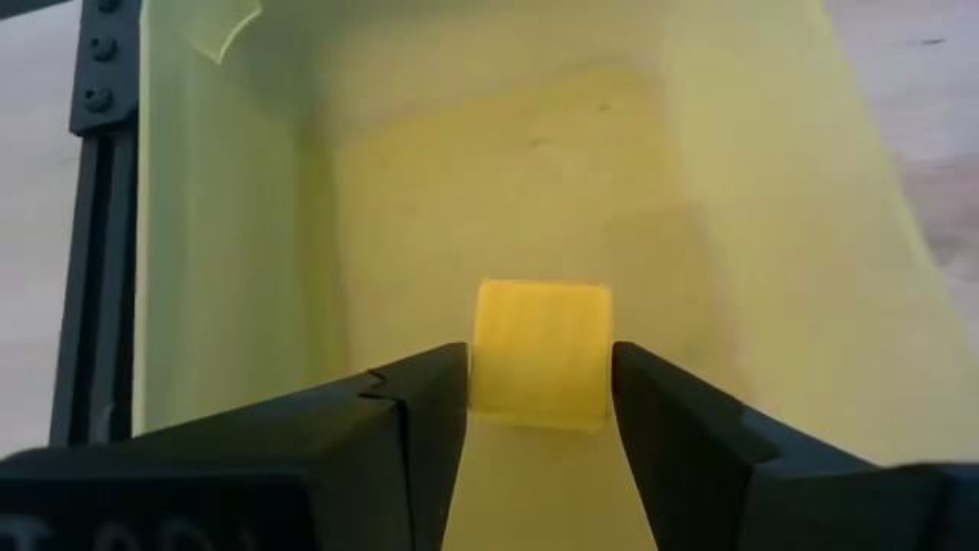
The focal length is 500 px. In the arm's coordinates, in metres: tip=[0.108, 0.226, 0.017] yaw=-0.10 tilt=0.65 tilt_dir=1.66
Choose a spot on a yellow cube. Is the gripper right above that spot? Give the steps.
Yellow cube: pixel (539, 351)
Going straight down, the gripper lands at: (540, 367)
Error right in the picture ≈ 0.001 m
Error up in the picture ≈ 0.003 m
Picture right, in the arm's axes = (cos(yaw), sin(yaw)) = (cos(-0.10), sin(-0.10)) = (0.995, -0.100)
Picture up, in the arm's axes = (-sin(yaw), cos(yaw)) = (0.100, 0.995)
Move = error right × picture right + error up × picture up = 0.001 × (0.995, -0.100) + 0.003 × (0.100, 0.995) = (0.001, 0.003) m
Target = tip + move = (0.108, 0.226) + (0.001, 0.003) = (0.109, 0.229) m
Distance to move = √(0.001² + 0.003²) = 0.003 m
Lined up (within 0.02 m)? 0.003 < 0.02, so yes
